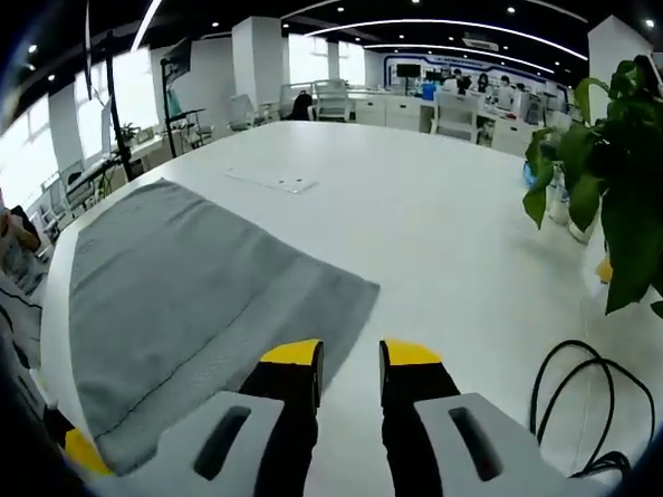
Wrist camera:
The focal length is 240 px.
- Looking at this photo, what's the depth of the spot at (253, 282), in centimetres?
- 24.1 centimetres
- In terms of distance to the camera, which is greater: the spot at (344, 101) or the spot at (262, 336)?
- the spot at (344, 101)
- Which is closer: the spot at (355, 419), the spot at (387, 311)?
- the spot at (355, 419)
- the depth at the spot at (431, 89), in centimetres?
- 242.6 centimetres
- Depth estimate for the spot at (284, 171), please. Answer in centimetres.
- 48.7 centimetres
